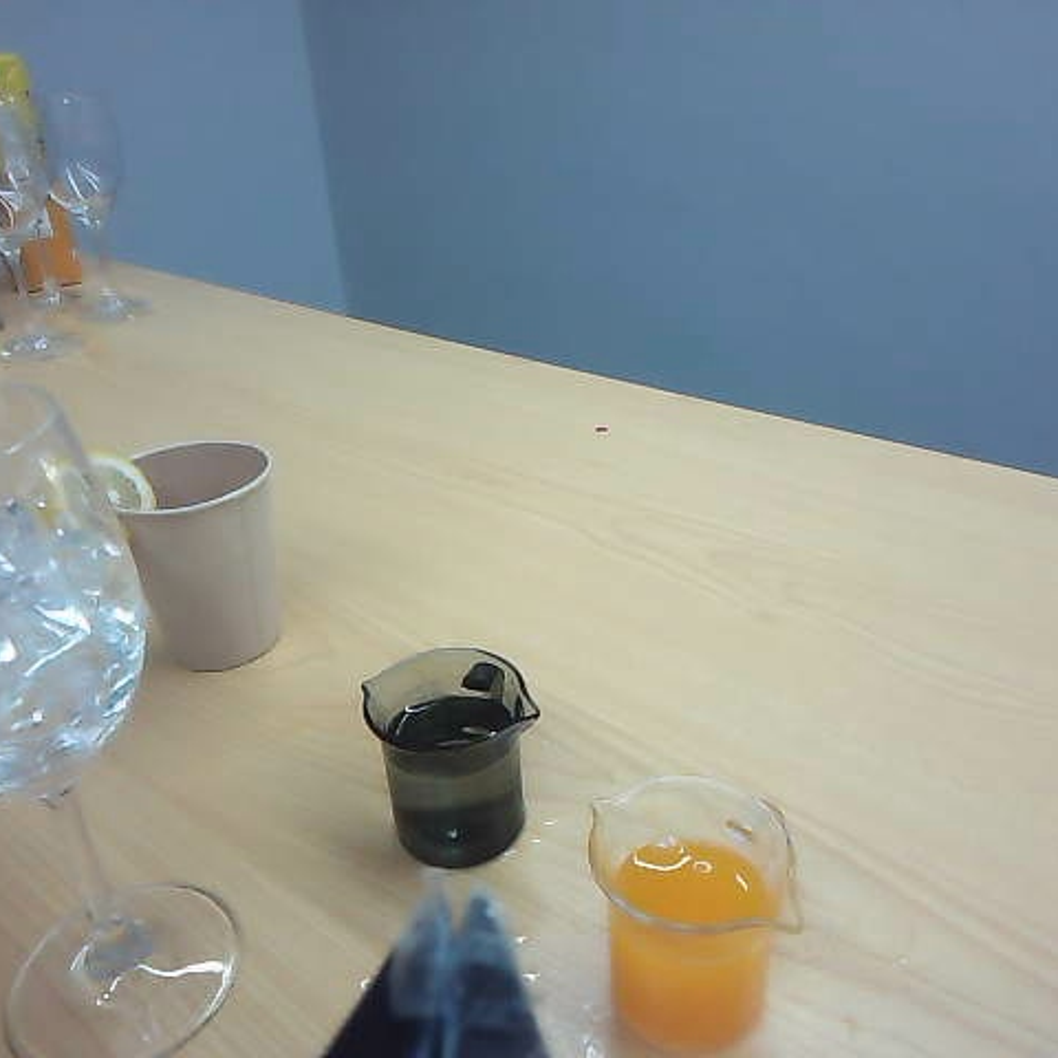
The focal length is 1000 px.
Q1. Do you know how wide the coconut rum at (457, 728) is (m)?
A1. 0.046 metres wide.

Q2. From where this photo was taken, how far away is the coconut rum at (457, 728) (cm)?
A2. Depth: 36.9 centimetres.

